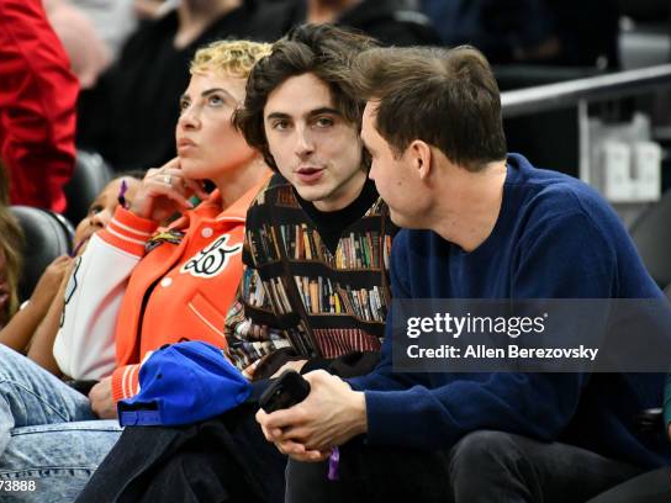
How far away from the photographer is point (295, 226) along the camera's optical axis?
7.20m

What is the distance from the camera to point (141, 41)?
14021mm

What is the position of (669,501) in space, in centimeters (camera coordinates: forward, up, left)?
(572, -44, -59)

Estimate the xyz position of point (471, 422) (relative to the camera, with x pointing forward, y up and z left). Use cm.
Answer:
(595, -32, -25)

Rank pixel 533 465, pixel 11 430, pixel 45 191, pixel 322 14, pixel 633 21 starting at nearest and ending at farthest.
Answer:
pixel 533 465, pixel 11 430, pixel 45 191, pixel 322 14, pixel 633 21

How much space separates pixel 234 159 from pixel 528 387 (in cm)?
216

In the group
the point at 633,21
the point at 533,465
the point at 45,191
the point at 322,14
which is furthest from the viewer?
the point at 633,21

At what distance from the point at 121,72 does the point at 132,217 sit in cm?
591

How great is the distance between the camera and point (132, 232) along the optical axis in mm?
8108

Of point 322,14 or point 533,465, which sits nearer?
point 533,465

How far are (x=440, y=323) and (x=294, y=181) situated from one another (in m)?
0.84

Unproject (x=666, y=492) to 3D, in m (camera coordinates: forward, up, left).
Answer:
(5.76, -0.43, -0.59)

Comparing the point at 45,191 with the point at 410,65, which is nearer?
the point at 410,65

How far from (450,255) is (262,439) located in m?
0.56

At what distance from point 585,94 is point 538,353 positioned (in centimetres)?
521

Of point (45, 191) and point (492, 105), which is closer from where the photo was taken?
point (492, 105)

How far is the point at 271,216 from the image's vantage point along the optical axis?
7289 millimetres

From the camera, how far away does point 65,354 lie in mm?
8091

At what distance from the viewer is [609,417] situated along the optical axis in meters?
6.14

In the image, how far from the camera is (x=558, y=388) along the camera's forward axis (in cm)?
597

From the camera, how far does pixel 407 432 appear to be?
599cm

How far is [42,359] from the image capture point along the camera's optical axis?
8287mm

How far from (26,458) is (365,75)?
143 cm
